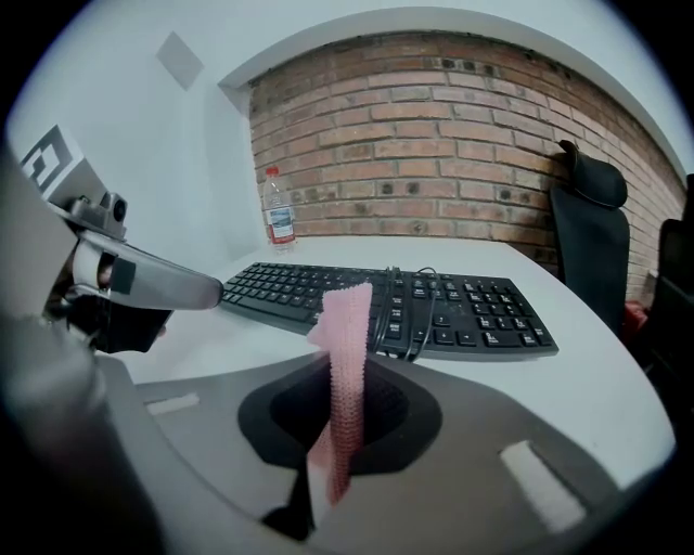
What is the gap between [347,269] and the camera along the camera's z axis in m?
0.243

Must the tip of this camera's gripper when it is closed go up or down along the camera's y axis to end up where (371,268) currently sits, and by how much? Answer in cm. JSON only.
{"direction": "up", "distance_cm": 5.8}

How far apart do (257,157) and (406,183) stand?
0.577 metres

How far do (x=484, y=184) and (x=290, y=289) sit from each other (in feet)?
1.878

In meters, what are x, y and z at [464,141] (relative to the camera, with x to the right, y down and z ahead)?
(0.333, -0.369, 0.331)

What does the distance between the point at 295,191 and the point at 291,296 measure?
0.495m

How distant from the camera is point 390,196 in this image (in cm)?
46.8

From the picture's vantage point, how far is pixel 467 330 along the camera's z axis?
0.120 metres

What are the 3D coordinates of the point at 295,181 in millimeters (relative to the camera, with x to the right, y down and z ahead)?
(-187, -323, 533)

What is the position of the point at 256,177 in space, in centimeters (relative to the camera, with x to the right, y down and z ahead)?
(-37.3, -38.6, 56.9)

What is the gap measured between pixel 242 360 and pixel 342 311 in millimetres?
136

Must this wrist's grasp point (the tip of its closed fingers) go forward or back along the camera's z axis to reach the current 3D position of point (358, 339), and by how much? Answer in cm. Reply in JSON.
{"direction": "back", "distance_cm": 2.3}

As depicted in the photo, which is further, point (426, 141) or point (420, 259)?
point (426, 141)

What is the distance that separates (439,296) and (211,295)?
8.18 inches

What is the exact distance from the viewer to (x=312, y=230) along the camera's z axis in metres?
0.595

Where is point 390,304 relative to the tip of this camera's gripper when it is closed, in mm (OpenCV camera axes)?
(52, -19, 57)

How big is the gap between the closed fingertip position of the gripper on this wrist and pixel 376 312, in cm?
6.2

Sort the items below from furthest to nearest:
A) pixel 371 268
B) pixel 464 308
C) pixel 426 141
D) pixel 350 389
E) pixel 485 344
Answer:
pixel 426 141
pixel 371 268
pixel 464 308
pixel 485 344
pixel 350 389

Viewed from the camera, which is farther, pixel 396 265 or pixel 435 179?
pixel 435 179

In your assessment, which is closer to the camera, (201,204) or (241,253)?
(201,204)

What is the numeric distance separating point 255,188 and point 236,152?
0.162m

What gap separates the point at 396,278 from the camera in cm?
20.4

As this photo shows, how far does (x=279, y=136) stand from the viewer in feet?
1.553

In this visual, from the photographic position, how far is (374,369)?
0.244 feet

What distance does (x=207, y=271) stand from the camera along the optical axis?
0.459 metres

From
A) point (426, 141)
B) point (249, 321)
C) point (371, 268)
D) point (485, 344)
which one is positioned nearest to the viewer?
point (485, 344)

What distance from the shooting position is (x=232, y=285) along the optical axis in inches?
9.24
